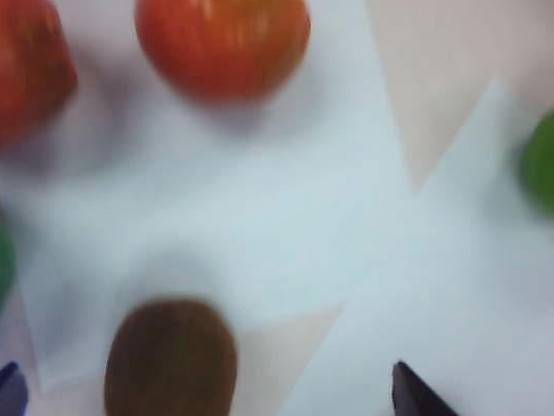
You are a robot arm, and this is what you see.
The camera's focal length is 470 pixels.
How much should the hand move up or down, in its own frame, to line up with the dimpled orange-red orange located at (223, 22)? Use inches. up: 1.5 in
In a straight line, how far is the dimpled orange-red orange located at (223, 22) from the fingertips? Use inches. 5.4 in
